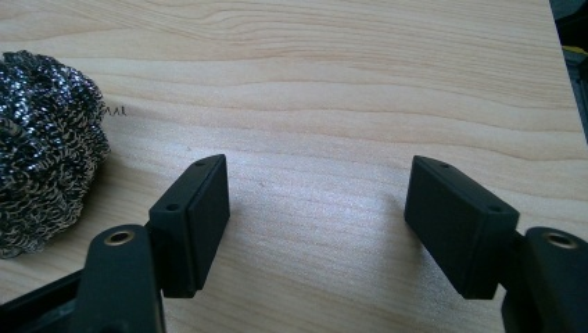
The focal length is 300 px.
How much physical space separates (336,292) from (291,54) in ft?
0.352

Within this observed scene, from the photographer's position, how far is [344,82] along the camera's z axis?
137 mm

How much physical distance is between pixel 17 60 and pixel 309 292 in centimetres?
10.9

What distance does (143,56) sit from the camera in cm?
14.4

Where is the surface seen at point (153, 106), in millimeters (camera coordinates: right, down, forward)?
(-61, -26, 130)

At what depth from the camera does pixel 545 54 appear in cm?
14.8

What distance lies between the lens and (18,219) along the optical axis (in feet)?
0.244

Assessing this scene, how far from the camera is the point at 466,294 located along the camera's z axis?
0.225 ft

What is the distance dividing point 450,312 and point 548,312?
0.163 ft

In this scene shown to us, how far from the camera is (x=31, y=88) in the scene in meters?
0.080

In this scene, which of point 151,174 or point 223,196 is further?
point 151,174

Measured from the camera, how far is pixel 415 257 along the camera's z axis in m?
0.101

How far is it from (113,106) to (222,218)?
0.080 metres

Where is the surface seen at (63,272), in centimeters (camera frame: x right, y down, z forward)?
(-7.5, 3.4, 9.7)

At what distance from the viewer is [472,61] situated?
145 millimetres

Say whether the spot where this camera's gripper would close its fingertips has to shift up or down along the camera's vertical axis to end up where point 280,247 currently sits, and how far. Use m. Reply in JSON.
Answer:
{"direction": "down", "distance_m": 0.021}

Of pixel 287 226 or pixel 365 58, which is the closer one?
pixel 287 226

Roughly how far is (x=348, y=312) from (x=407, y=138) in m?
0.071

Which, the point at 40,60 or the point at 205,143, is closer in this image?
the point at 40,60

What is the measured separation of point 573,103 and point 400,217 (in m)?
0.102

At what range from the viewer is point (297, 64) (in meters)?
0.142

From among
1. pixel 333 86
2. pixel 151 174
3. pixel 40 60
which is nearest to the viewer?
pixel 40 60

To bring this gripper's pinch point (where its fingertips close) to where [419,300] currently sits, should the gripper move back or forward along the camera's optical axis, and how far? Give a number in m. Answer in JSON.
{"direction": "back", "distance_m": 0.018}

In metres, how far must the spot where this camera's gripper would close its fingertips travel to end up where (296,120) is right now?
0.031

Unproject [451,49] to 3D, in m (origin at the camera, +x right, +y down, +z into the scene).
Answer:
(0.078, -0.058, 0.149)

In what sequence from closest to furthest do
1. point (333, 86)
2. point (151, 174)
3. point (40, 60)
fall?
point (40, 60) → point (151, 174) → point (333, 86)

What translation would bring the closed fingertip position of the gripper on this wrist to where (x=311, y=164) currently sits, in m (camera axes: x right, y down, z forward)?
(-0.002, -0.007, 0.005)
